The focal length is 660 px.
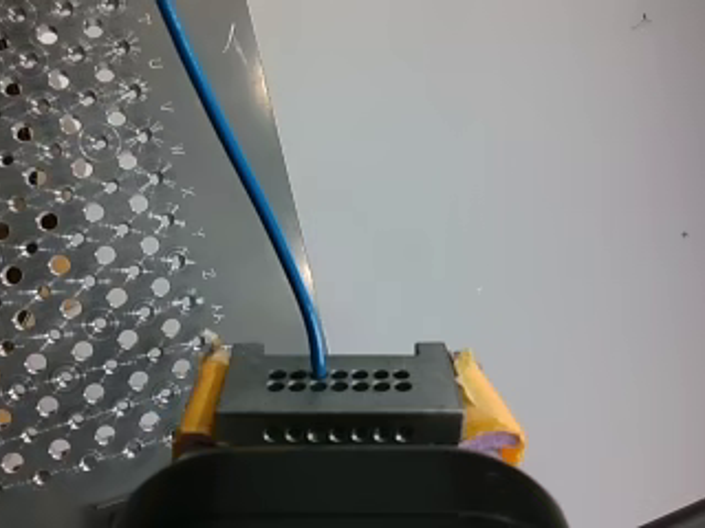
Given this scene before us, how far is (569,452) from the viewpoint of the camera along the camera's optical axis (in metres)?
0.420

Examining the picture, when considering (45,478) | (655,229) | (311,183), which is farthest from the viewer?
(655,229)

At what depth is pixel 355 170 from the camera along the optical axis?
14.39 inches

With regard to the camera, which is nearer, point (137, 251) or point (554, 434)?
point (137, 251)

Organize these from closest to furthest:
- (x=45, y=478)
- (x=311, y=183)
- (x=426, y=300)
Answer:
(x=45, y=478)
(x=311, y=183)
(x=426, y=300)

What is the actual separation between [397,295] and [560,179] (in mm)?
128

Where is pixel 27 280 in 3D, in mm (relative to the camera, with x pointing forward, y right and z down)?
(289, -143, 7)

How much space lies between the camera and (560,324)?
1.359 feet

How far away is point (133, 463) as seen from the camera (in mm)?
303

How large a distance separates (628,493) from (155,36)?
394 millimetres

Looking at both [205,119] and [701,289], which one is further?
[701,289]

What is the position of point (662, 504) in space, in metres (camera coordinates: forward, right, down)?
(0.449, 0.207, 0.161)

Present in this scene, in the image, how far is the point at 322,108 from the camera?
0.357 metres

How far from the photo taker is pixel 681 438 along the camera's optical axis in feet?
1.473

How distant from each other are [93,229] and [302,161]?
114mm

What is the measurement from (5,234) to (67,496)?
0.121 metres

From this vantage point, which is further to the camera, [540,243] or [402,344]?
[540,243]

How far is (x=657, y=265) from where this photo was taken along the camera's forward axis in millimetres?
438

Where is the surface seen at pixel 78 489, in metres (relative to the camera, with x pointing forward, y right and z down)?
(0.295, -0.124, 0.102)

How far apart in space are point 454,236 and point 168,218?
0.165 metres

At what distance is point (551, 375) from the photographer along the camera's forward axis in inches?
16.27

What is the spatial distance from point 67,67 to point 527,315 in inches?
11.19

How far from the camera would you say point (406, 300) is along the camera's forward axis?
377 mm
